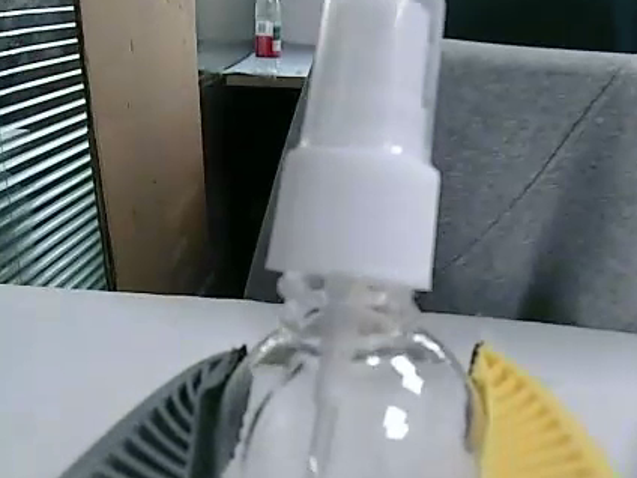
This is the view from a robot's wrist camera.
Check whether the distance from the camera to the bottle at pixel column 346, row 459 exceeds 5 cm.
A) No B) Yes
B)
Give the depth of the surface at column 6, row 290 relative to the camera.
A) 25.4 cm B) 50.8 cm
B)
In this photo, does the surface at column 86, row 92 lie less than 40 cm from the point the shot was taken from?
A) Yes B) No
B)
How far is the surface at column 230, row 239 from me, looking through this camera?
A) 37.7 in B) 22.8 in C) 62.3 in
C)
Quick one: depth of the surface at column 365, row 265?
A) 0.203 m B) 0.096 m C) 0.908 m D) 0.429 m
B)
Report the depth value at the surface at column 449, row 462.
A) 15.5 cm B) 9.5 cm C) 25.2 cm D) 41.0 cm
B)
